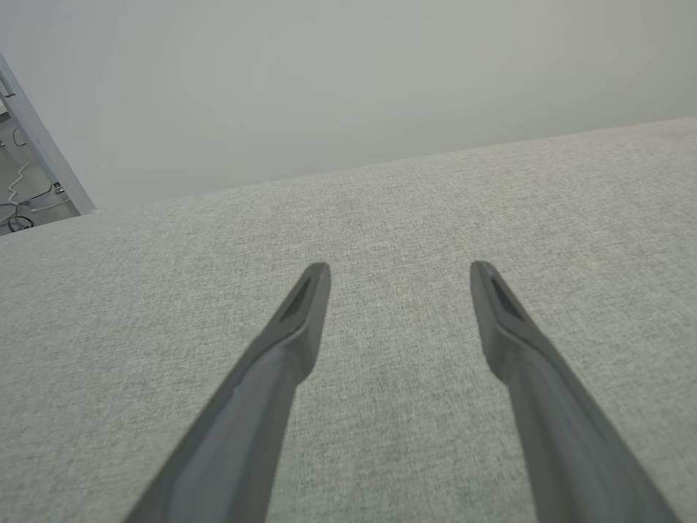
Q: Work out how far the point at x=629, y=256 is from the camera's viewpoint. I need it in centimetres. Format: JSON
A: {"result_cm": 16.1}
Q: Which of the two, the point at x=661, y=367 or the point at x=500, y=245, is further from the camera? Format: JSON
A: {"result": "point at x=500, y=245"}
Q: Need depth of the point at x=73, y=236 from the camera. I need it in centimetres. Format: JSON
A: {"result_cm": 28.3}
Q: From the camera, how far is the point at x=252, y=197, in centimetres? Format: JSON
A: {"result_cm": 29.1}
